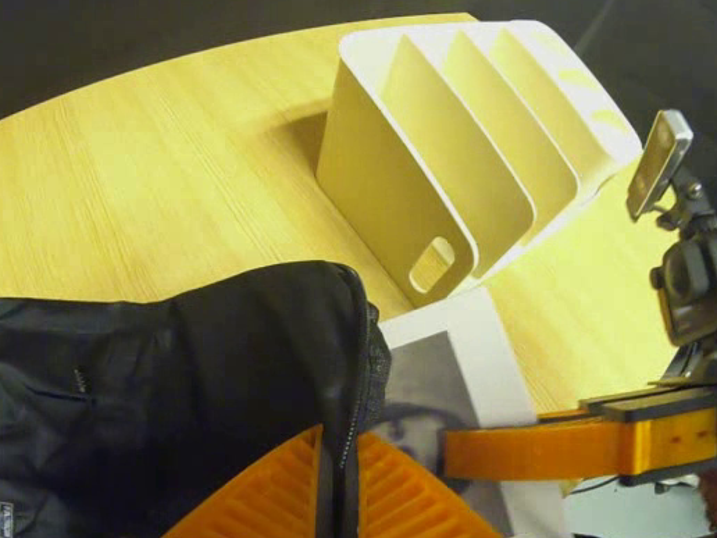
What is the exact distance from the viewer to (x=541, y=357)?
456 millimetres

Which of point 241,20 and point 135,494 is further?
point 241,20

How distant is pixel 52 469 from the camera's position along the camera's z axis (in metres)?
0.243

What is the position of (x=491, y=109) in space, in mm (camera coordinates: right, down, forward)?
(148, -197, 445)

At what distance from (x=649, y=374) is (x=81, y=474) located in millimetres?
630

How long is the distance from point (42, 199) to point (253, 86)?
0.331m

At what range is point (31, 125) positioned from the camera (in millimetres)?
455

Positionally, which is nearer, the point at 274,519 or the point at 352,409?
the point at 274,519

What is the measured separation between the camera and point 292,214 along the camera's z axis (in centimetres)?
47.3

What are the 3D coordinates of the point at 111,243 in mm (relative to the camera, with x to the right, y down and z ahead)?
(-253, -29, 408)

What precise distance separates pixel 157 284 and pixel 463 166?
0.324 m

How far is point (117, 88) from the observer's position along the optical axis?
0.515m

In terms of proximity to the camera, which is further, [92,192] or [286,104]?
[286,104]

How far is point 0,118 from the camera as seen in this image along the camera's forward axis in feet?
1.449

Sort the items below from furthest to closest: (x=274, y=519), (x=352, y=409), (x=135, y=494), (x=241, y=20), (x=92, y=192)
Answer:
(x=241, y=20) > (x=92, y=192) > (x=135, y=494) > (x=352, y=409) > (x=274, y=519)

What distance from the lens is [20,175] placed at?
16.51 inches

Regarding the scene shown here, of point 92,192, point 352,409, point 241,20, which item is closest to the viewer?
point 352,409

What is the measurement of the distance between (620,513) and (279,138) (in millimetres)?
1587

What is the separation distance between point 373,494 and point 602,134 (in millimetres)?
508

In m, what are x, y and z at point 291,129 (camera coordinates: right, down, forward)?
(-0.084, -0.201, 0.535)

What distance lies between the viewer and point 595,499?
1085mm

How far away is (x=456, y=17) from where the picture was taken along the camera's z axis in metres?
0.788
